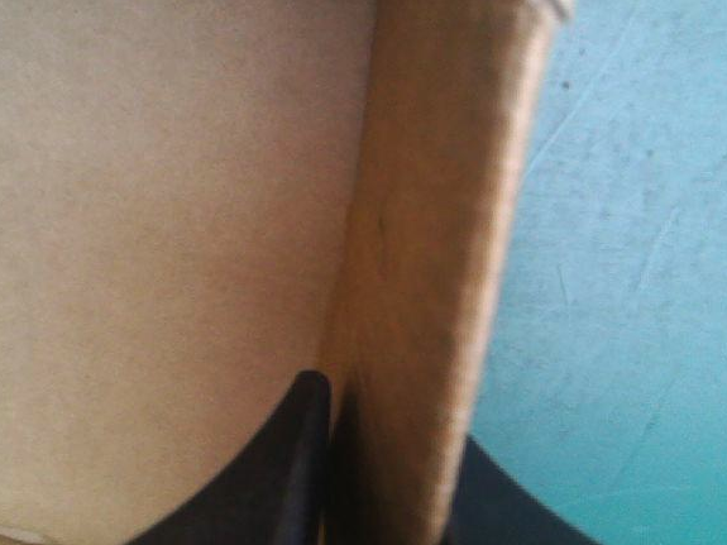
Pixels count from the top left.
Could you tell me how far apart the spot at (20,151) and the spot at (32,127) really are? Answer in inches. 0.3in.
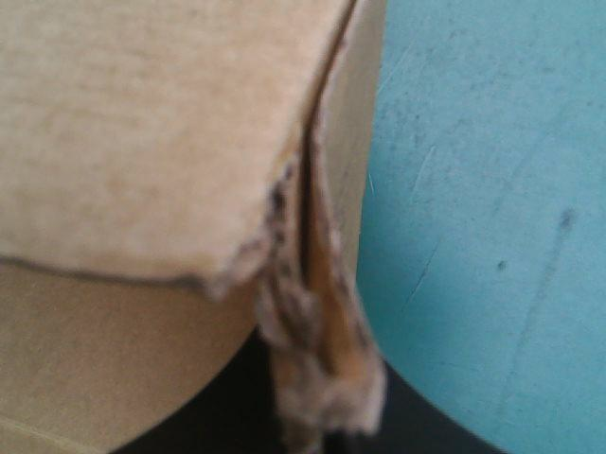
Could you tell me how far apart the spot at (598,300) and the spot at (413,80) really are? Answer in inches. 5.5in.
